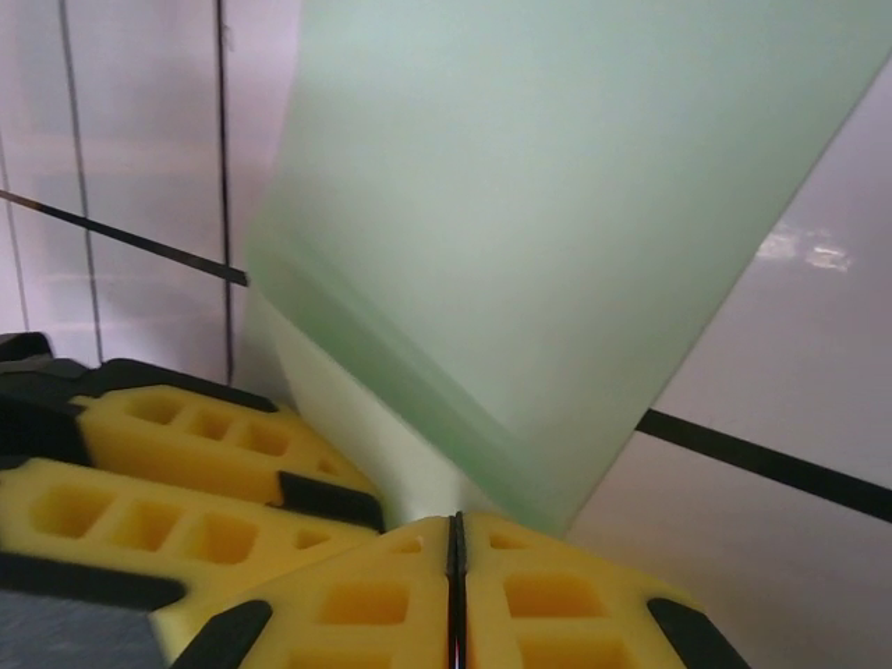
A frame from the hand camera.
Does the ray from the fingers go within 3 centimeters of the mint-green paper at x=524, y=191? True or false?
false

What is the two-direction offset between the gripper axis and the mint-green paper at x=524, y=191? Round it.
Shift 1 centimeter right and 5 centimeters up.

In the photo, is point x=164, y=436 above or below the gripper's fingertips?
In the photo, point x=164, y=436 is above the gripper's fingertips.

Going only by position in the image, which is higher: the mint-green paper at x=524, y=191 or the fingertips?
The mint-green paper at x=524, y=191 is higher in the image.

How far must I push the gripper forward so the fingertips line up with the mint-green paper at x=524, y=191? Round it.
The mint-green paper at x=524, y=191 is 2 centimeters ahead.

